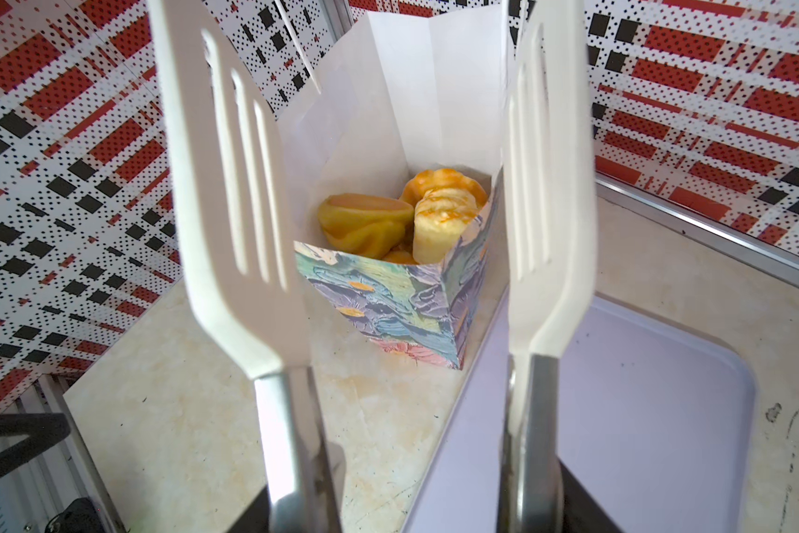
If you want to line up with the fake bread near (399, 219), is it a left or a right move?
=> left
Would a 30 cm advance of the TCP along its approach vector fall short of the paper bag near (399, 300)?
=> no
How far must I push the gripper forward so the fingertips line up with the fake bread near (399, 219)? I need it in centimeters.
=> roughly 17.6 cm
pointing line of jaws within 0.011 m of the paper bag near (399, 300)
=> no
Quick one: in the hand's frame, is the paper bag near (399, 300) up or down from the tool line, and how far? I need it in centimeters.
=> down: 2.2 cm
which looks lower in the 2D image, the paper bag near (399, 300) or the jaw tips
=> the jaw tips
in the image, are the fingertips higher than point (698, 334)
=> no
